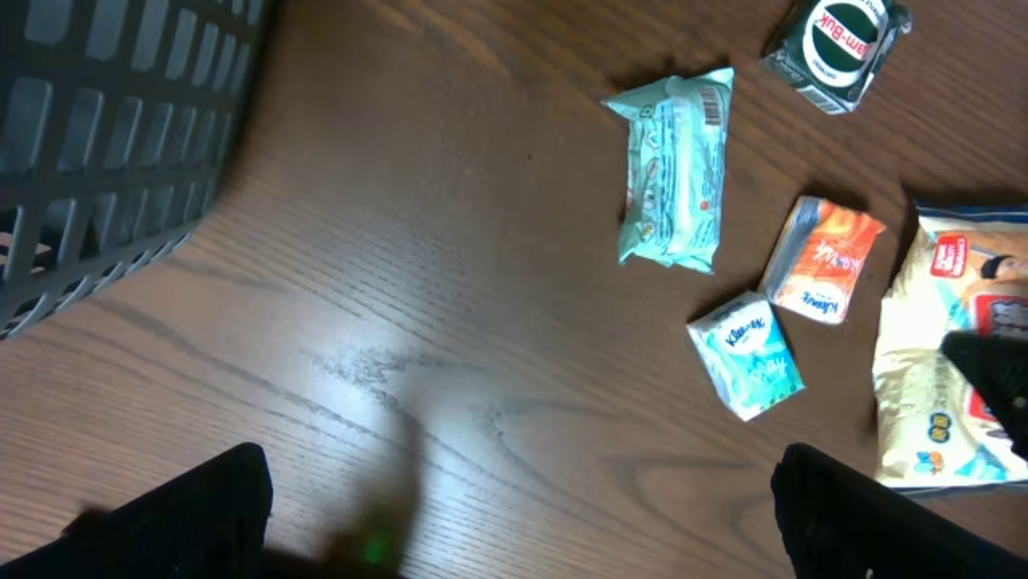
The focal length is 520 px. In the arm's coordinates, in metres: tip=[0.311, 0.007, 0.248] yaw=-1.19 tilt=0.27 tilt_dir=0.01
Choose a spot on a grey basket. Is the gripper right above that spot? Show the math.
Grey basket: at (126, 71)
Spot straight below the gripper: (478, 263)
Gap right in the image ≈ -0.118 m
Gap up in the image ≈ 0.088 m
Image right, in the arm's axes = (cos(yaw), sin(yaw)) = (cos(-1.19), sin(-1.19)) = (0.372, -0.928)
Image up, in the arm's axes = (-sin(yaw), cos(yaw)) = (0.928, 0.372)
Move = gap right × image right + gap up × image up = -0.118 × (0.372, -0.928) + 0.088 × (0.928, 0.372) = (0.038, 0.142) m
Target = tip + move = (0.311, 0.007) + (0.038, 0.142) = (0.349, 0.149) m
Length of the move = √(0.038² + 0.142²) = 0.147 m
Lined up (within 0.02 m)? 0.147 ≥ 0.02, so no
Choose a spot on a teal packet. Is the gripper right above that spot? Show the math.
Teal packet: at (677, 110)
Spot straight below the gripper: (478, 263)
Gap right in the image ≈ 0.114 m
Gap up in the image ≈ 0.094 m
Image right, in the arm's axes = (cos(yaw), sin(yaw)) = (cos(-1.19), sin(-1.19)) = (0.372, -0.928)
Image up, in the arm's axes = (-sin(yaw), cos(yaw)) = (0.928, 0.372)
Move = gap right × image right + gap up × image up = 0.114 × (0.372, -0.928) + 0.094 × (0.928, 0.372) = (0.130, -0.071) m
Target = tip + move = (0.311, 0.007) + (0.130, -0.071) = (0.441, -0.064) m
Length of the move = √(0.130² + (-0.071)²) = 0.148 m
Lined up (within 0.02 m)? 0.148 ≥ 0.02, so no
